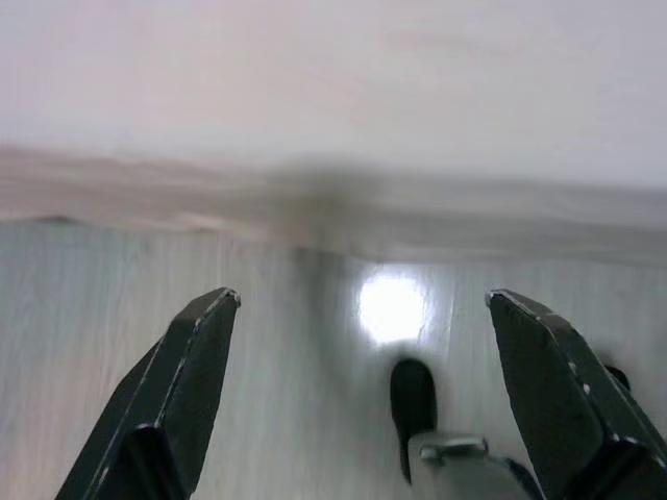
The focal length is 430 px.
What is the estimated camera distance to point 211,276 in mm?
708

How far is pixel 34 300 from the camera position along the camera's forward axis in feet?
2.441

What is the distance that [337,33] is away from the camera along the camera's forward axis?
0.278m

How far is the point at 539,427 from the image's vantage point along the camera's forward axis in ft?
0.276

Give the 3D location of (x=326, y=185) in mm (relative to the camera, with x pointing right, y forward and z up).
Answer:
(-5, 296, 43)

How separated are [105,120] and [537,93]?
28.6 centimetres

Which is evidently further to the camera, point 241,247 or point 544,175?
point 241,247

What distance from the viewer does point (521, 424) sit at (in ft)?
0.306

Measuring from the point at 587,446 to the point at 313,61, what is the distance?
10.46 inches

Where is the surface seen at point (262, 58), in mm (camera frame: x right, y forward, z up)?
(-48, 283, 126)

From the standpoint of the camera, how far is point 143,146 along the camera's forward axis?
0.294 meters

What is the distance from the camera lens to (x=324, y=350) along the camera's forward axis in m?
0.681

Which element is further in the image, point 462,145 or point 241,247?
point 241,247

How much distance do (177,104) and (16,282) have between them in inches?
26.08

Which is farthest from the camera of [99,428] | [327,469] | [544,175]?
[327,469]

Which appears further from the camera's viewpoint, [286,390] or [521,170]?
[286,390]

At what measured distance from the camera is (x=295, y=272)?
697mm

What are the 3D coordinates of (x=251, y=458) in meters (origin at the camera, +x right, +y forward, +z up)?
(-0.132, 0.681, -0.339)

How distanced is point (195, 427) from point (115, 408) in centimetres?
1.7

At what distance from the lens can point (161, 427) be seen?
0.220 feet

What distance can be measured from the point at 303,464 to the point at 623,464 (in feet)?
2.254

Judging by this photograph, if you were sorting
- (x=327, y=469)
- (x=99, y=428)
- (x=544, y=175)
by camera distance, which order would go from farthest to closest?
(x=327, y=469)
(x=544, y=175)
(x=99, y=428)

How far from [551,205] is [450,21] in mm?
135
